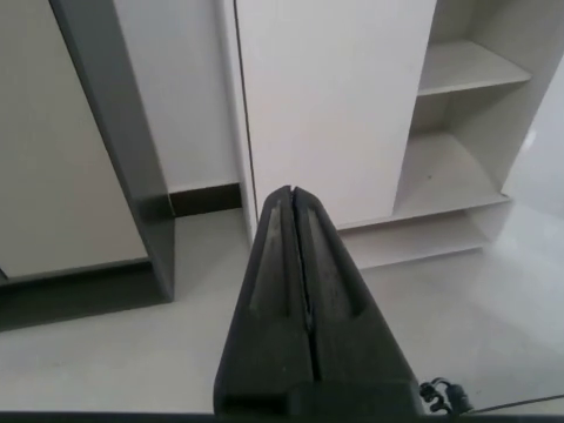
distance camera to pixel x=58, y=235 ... 56.3 cm.
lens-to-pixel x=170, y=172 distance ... 83.9 cm.
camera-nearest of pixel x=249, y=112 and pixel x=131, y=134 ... Pixel x=249, y=112.
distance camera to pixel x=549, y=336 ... 68.9 cm.
